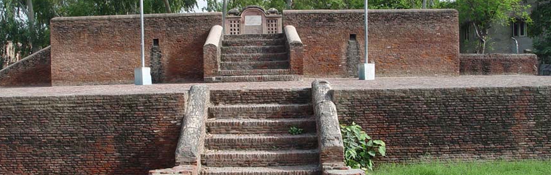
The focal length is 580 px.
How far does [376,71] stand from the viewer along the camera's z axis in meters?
15.2

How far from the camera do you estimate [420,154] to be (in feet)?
25.1

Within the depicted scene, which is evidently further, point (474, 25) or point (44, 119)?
point (474, 25)

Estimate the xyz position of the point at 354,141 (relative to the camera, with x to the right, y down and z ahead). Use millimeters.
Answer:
(986, 675, 7318)

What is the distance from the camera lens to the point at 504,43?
33.7 metres

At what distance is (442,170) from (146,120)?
12.2 feet

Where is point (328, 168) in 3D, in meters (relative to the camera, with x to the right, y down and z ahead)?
(0.57, 0.88, 6.38)

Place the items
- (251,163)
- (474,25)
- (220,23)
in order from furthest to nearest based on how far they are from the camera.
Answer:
(474,25) → (220,23) → (251,163)

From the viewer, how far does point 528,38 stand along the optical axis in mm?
33042

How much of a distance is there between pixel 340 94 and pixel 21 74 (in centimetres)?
1154

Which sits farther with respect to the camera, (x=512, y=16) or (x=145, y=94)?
(x=512, y=16)

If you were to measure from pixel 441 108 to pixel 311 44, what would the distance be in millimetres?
7494

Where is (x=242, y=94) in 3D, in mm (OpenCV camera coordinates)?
(-459, 102, 8143)

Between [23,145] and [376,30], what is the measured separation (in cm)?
989

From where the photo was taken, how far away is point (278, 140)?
23.5 ft

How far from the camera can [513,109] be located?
772 cm

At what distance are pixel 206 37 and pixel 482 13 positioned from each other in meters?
20.0

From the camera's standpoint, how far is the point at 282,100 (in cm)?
814

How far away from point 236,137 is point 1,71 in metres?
11.4

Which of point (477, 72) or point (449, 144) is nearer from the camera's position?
point (449, 144)

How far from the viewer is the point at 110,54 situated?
15.0 m

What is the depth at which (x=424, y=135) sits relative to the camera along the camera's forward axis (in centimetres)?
766

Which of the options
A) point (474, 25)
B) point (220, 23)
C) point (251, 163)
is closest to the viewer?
point (251, 163)
